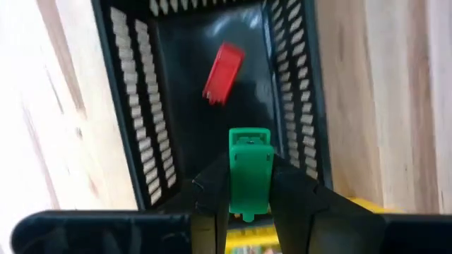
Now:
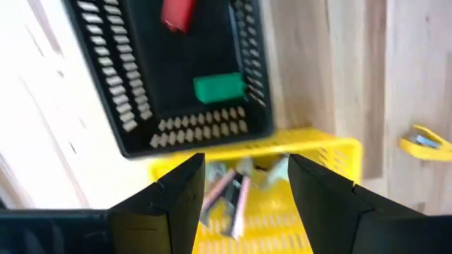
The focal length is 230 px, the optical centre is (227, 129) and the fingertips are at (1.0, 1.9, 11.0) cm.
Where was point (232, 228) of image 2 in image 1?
out of view
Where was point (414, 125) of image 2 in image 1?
out of view
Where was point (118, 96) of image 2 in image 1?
[146, 162]
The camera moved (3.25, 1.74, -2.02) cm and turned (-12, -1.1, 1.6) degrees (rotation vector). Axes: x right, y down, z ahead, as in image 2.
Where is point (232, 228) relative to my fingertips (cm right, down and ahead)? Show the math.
Match in image 1: out of view, so can't triangulate
Depth by eye: about 19.3 cm
Right of the camera: about 0.4 cm
Down from the camera: about 8.5 cm
Offset = (right, down, depth) - fingertips = (0.4, 8.5, 19.3) - (1.0, 1.9, 11.0) = (-0.6, 6.6, 8.3) cm
Between the fingers? no
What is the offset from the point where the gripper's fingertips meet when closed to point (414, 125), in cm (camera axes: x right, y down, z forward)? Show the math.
Match in image 1: out of view, so can't triangulate
Depth by eye: about 21.1 cm
Right of the camera: about 17.4 cm
Down from the camera: about -0.4 cm
Offset = (right, down, depth) - fingertips = (17.4, -0.4, 21.1) - (1.0, 1.9, 11.0) = (16.4, -2.3, 10.1) cm
Between the fingers? no
